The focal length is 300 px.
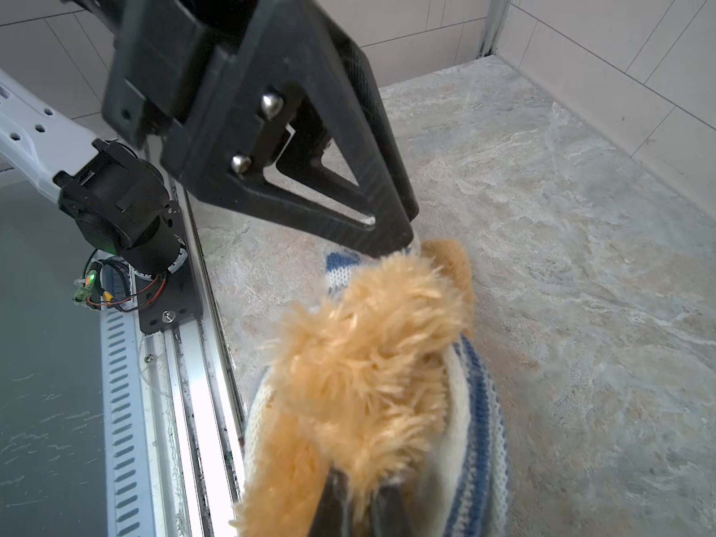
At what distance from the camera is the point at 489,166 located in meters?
0.53

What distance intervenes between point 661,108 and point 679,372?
0.41 meters

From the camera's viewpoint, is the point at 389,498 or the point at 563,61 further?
the point at 563,61

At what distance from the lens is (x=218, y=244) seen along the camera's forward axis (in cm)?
43.9

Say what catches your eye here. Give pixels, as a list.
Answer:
- shirt (479, 419)
- bear (367, 347)

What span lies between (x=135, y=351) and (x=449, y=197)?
475 mm

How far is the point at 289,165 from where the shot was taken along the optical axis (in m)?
0.16

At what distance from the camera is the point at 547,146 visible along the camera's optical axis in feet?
1.83

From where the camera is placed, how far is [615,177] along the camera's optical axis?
515 millimetres

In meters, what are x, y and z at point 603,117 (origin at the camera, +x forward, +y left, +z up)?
(0.591, -0.456, 0.261)

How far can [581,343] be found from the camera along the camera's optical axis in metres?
0.36

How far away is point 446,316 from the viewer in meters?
0.08

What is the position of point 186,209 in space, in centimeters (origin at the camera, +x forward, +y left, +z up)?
(47.2, 26.7, 8.4)

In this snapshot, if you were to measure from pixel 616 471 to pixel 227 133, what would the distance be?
427 millimetres

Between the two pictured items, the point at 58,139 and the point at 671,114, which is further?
the point at 671,114

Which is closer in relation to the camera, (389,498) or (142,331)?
(389,498)

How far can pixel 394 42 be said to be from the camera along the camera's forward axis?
673 mm

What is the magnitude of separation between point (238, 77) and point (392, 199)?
59 millimetres
